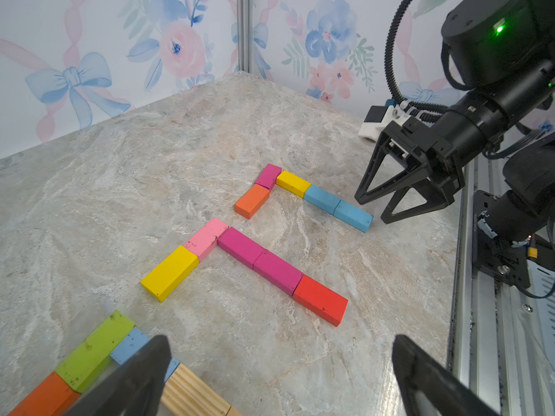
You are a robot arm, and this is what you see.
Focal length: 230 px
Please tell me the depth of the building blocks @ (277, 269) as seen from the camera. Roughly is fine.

The building blocks @ (277, 269) sits about 29 cm away.

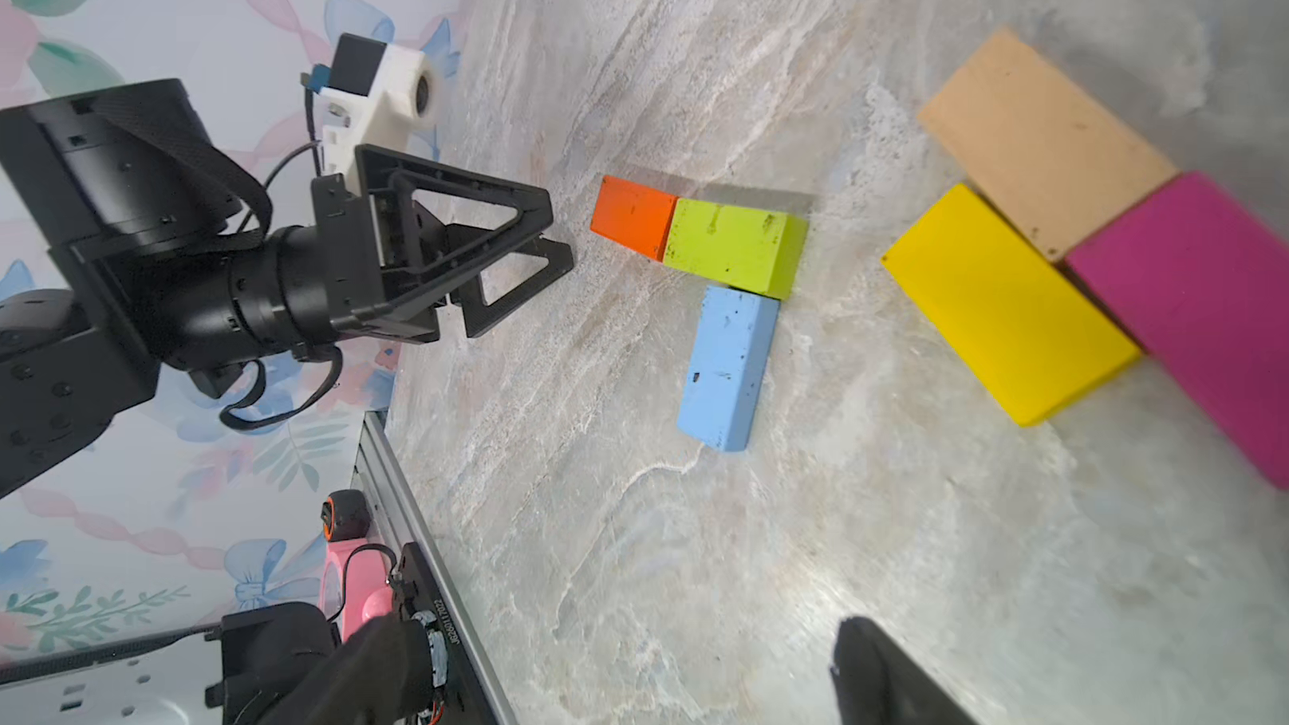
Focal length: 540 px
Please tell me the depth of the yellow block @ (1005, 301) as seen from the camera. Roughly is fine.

The yellow block @ (1005, 301) sits about 15 cm away.

